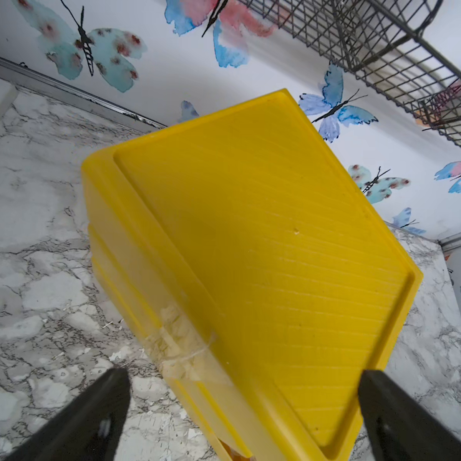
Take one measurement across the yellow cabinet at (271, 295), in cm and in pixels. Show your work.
Real size: about 20.0 cm
Edge pixels: (158, 131), (361, 425)
Size in the image = sqrt((361 - 158)^2 + (425 - 131)^2) = 357 px
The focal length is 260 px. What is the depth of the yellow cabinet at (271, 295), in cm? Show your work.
Depth = focal length * real size / size in the image = 260 * 20.0 / 357 = 14.6 cm
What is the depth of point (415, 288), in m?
0.22
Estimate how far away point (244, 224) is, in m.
0.16
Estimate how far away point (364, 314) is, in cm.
18.3
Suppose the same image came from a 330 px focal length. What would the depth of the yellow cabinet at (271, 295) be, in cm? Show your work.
Depth = focal length * real size / size in the image = 330 * 20.0 / 357 = 18.5 cm
